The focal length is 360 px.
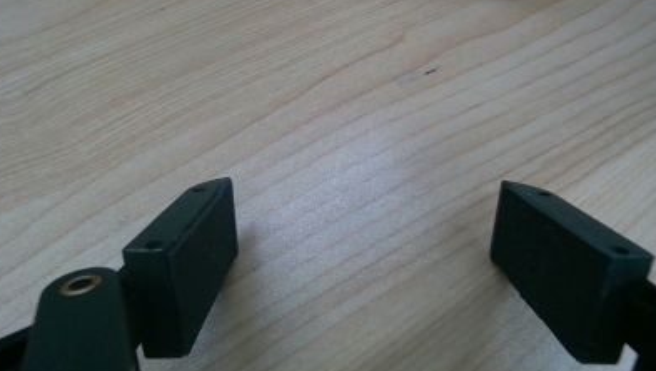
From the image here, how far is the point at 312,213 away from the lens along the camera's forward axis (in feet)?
0.367

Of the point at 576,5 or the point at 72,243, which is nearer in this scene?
the point at 72,243

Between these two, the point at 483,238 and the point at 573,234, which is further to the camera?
the point at 483,238

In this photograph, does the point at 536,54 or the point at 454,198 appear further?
the point at 536,54

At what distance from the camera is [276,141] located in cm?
12.4

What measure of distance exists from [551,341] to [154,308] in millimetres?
96

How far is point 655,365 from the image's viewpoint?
0.054 m

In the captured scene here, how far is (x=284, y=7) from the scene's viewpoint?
157 millimetres

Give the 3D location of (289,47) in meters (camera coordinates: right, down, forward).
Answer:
(-0.015, -0.055, 0.145)

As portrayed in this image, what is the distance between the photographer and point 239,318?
0.098 meters

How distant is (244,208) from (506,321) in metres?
0.081

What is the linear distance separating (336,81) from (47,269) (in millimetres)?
110

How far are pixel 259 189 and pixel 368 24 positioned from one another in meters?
0.087

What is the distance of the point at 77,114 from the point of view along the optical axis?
12.9 cm

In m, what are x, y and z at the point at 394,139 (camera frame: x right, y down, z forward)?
(0.023, -0.016, 0.124)

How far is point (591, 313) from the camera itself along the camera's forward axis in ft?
0.197

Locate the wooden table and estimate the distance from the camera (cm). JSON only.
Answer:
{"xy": [309, 82], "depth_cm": 13.6}

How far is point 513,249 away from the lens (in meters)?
0.082
